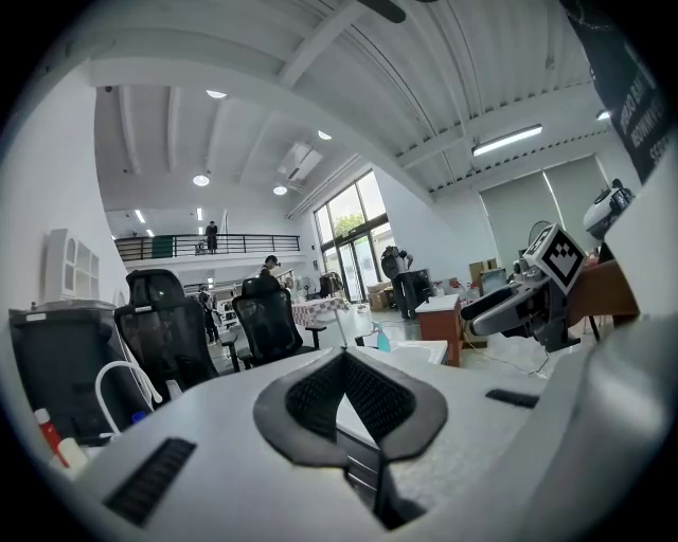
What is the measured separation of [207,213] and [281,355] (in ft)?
22.030

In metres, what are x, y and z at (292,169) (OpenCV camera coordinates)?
(-1.510, -3.232, 4.571)

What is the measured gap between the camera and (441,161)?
2275 mm

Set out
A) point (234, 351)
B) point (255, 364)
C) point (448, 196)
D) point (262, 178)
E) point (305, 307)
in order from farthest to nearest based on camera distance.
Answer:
point (262, 178) > point (448, 196) > point (305, 307) > point (255, 364) > point (234, 351)

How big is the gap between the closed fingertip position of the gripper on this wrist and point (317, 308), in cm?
204.8

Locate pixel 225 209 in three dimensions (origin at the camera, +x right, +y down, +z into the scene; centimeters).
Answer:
(-459.5, -244.5, 540.3)

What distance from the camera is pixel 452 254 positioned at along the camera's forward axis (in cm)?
341.2

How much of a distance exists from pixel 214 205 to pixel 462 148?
7.677 meters

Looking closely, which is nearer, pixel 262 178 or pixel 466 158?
pixel 466 158

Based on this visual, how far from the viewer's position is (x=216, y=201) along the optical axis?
514.4 centimetres

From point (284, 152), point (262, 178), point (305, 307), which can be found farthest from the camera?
point (262, 178)

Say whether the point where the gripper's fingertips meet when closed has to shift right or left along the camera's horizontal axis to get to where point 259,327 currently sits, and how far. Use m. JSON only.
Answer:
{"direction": "left", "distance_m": 0.683}

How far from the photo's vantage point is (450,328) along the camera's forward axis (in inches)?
56.22

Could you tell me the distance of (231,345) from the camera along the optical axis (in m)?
0.864

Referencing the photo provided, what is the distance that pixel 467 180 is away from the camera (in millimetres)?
2853

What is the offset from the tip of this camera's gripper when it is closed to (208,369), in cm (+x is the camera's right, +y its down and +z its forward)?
(-66.7, 45.0, 47.9)

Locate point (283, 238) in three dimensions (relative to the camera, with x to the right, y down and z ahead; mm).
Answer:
(-2541, -1408, 6927)

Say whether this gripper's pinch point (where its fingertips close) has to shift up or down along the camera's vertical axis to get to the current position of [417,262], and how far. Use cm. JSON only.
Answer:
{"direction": "up", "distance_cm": 26.3}

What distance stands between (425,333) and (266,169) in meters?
6.948

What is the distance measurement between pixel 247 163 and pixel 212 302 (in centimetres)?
478.9

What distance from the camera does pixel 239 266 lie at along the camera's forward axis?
5.452 meters

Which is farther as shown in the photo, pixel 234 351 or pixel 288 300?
pixel 288 300

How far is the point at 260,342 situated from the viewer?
117.7 centimetres

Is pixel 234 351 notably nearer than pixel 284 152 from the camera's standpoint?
Yes

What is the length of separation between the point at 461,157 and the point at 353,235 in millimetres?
3950

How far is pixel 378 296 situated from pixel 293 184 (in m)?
5.317

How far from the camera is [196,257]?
4.382m
